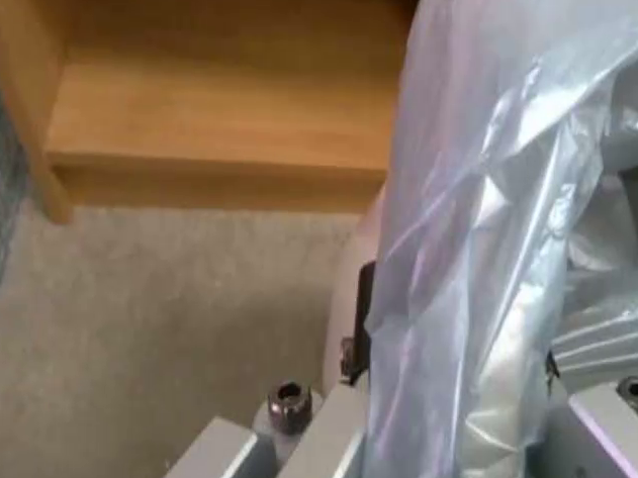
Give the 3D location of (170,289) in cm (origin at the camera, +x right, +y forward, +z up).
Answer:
(-12.7, 45.2, -3.3)

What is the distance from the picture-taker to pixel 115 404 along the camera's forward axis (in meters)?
0.41

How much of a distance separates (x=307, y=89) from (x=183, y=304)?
0.19 m

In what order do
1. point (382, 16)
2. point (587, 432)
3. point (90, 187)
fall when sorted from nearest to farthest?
point (587, 432) < point (90, 187) < point (382, 16)

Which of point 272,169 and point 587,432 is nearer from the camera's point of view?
point 587,432

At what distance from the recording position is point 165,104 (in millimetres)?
451

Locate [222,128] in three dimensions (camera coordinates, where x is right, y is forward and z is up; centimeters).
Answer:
(-8.2, 44.7, 7.2)

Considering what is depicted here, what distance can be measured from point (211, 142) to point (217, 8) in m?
0.14

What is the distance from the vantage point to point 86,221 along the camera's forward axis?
0.47 m

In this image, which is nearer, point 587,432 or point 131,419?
point 587,432

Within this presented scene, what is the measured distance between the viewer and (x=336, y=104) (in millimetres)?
477

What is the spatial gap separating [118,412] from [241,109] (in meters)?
0.21

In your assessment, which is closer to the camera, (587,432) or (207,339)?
(587,432)

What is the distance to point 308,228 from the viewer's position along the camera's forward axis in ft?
1.62

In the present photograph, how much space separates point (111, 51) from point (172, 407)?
24.5cm

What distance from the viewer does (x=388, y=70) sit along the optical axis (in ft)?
1.66

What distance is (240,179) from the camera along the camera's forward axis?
0.46 m

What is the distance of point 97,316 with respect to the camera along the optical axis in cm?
43.5

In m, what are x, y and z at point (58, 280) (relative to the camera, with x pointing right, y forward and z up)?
(-0.216, 0.446, -0.026)

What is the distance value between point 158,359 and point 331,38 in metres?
0.29

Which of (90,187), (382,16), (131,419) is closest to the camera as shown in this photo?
(131,419)

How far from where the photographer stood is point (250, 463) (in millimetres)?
87

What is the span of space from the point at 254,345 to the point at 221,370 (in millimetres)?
31
